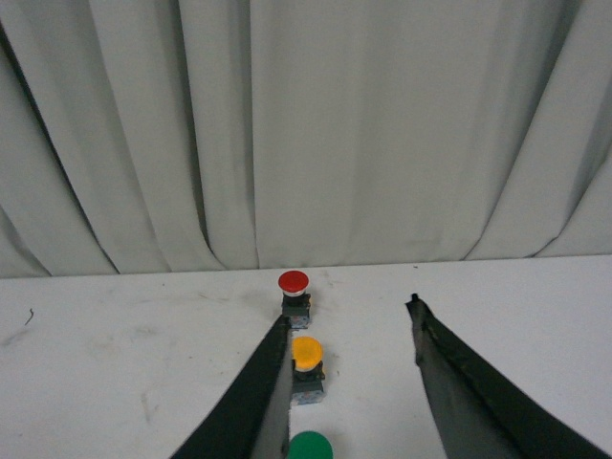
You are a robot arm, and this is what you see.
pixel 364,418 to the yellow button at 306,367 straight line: 9 cm
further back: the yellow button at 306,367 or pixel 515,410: The yellow button at 306,367
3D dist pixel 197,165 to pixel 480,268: 46 cm
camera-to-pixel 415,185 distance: 51 cm
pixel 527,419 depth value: 6 cm
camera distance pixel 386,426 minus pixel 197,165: -9 cm
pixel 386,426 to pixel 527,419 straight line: 37 cm
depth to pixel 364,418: 40 cm
